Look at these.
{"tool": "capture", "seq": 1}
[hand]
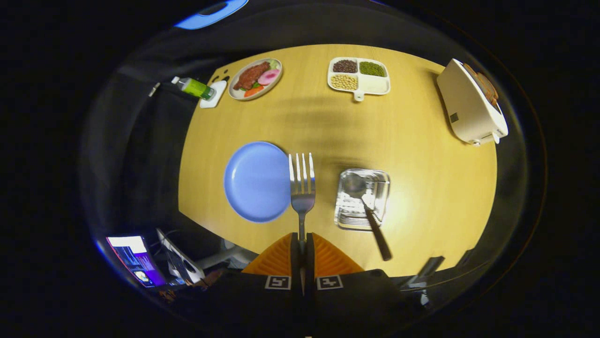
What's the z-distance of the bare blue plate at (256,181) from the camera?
about 38 centimetres

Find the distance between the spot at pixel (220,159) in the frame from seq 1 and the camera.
about 43 centimetres

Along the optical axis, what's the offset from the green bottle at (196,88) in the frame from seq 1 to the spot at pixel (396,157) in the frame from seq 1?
about -8 centimetres

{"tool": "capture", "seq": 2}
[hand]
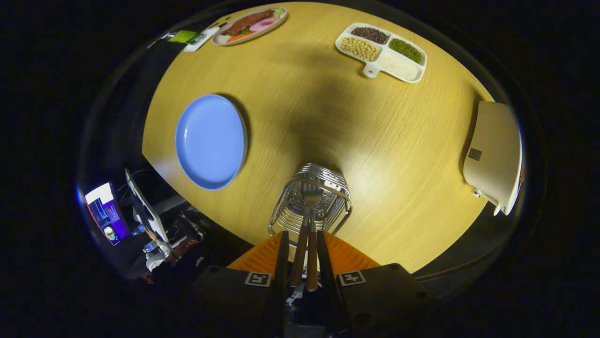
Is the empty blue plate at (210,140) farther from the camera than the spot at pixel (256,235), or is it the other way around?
the spot at pixel (256,235)

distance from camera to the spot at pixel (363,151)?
about 22 centimetres

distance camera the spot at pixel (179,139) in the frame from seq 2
about 26 centimetres

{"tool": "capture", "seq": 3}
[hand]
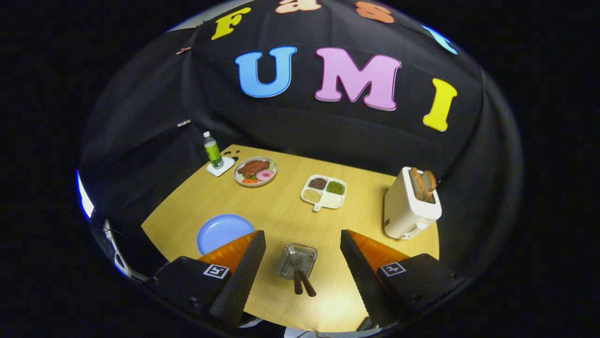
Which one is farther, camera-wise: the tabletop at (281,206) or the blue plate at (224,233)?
the tabletop

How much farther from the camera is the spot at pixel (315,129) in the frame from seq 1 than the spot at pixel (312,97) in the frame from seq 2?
12 centimetres

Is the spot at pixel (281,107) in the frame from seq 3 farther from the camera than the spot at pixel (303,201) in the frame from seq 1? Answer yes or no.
yes

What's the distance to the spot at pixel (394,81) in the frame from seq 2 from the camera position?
about 17 centimetres

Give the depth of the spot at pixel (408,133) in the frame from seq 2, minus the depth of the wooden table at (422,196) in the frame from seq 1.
-6 centimetres

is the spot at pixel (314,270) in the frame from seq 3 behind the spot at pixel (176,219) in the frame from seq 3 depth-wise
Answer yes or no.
no

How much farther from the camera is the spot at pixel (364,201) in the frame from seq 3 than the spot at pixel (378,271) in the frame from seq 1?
47 centimetres

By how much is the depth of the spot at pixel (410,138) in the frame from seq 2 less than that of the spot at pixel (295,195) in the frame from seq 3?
38 centimetres

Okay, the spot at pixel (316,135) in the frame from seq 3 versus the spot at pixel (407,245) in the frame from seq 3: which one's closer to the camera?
the spot at pixel (407,245) in the frame from seq 3

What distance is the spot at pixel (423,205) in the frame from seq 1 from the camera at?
about 25 centimetres

